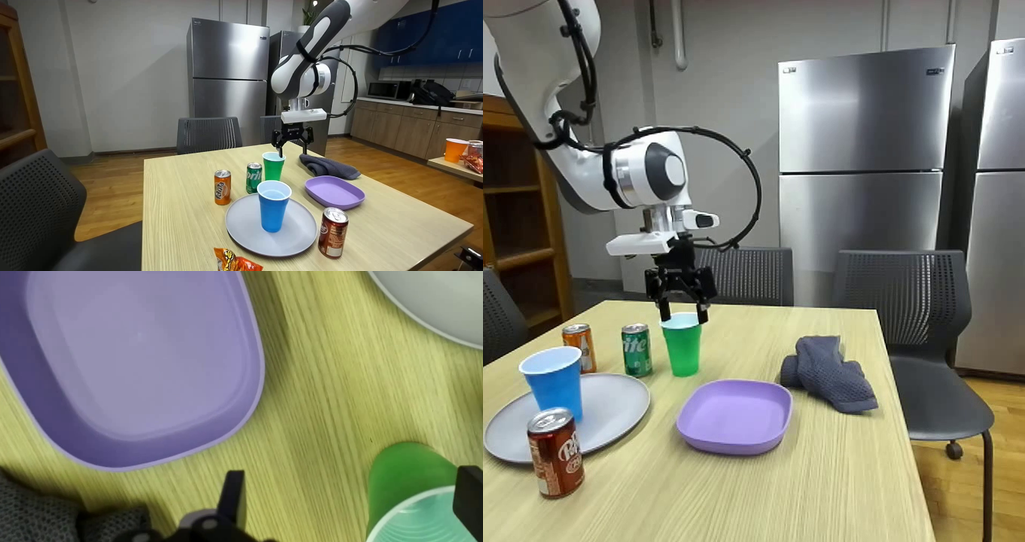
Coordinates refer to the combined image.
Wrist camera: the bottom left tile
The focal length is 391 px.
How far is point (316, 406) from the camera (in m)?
0.289
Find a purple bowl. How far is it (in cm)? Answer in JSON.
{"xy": [140, 348], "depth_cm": 28.9}
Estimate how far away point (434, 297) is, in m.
0.256
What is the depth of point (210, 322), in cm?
27.9
